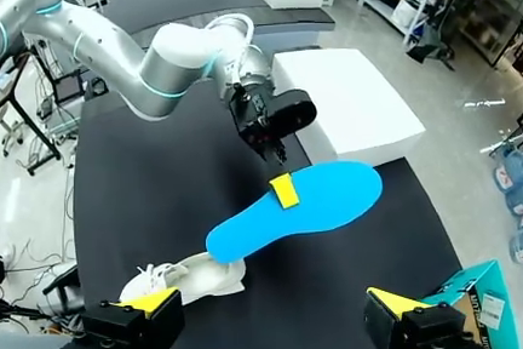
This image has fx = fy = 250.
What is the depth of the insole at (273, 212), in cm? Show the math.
Real size ~ 24.9 cm
Edge pixels: (208, 234), (380, 178)
Apparent size = sqrt((380 - 208)**2 + (234 - 178)**2) = 181 px
Depth = focal length * real size / apparent size = 250 * 24.9 / 181 = 34.4 cm
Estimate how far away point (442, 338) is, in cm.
6.2
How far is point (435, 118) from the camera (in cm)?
199.6
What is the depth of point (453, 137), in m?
1.93
